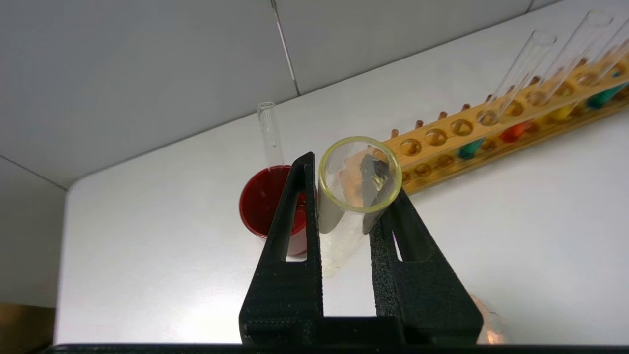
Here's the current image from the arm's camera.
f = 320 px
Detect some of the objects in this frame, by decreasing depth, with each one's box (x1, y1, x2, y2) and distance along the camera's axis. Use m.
red cup: [239, 165, 307, 256], 0.361 m
wooden test tube rack: [384, 60, 629, 194], 0.325 m
glass test tube: [458, 30, 557, 160], 0.247 m

